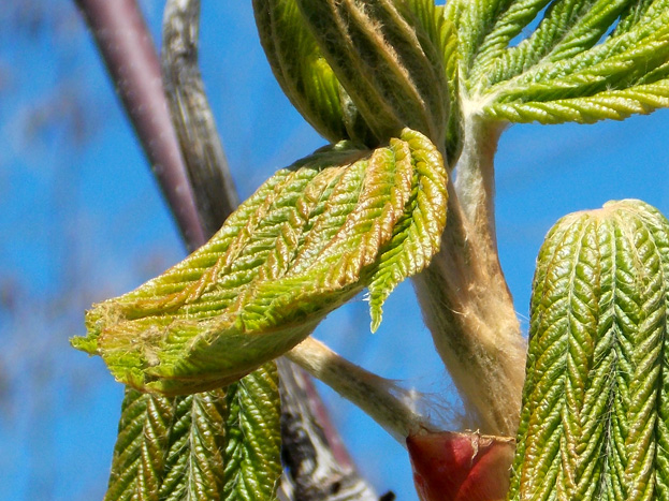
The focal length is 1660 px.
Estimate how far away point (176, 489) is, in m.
0.183
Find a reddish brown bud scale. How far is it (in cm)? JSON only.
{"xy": [465, 499], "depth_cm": 17.4}
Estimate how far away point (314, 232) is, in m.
0.163
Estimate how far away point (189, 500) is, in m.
0.182
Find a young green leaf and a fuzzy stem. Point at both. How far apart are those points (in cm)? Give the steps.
Young green leaf: at (604, 436), depth ≈ 16.3 cm
Fuzzy stem: at (476, 294), depth ≈ 18.4 cm
Offset across the image ≈ 1.9 cm
Depth offset = 18.4 - 16.3 = 2.1 cm
Total distance = sqrt(offset across the image^2 + depth offset^2) = sqrt(1.9^2 + 2.1^2) = 2.8 cm
